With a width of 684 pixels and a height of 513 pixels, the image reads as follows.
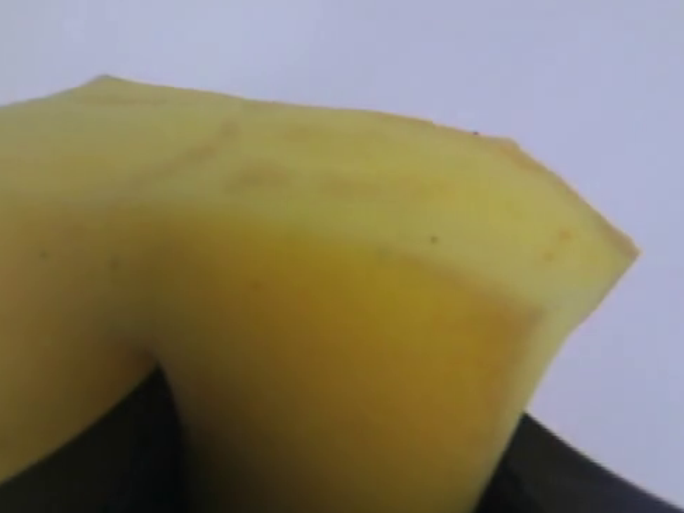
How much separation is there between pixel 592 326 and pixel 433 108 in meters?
0.09

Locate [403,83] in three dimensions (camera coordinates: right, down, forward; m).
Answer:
(0.023, -0.065, 0.262)

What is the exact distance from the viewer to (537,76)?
24.5 centimetres

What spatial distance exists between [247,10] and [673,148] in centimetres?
17.2

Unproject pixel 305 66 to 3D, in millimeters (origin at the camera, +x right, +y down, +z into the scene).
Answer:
(-15, -77, 277)

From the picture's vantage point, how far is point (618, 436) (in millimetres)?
229

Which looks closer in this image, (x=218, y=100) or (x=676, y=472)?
(x=676, y=472)

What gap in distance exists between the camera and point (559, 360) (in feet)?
0.78

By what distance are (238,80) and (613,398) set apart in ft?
0.61

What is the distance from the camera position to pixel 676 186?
228mm

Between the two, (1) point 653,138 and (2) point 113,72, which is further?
(2) point 113,72

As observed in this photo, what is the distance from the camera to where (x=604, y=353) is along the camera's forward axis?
232 mm

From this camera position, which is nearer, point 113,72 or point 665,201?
point 665,201

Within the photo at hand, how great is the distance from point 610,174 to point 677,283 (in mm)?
40

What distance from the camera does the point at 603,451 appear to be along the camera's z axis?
23.0 centimetres

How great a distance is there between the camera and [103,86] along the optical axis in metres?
0.31

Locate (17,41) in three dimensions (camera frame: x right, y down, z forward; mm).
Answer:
(-160, -106, 334)

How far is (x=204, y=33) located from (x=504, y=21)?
0.415 feet

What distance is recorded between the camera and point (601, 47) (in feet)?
0.78

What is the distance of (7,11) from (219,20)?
0.408 feet

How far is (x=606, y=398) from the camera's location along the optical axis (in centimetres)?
23.1
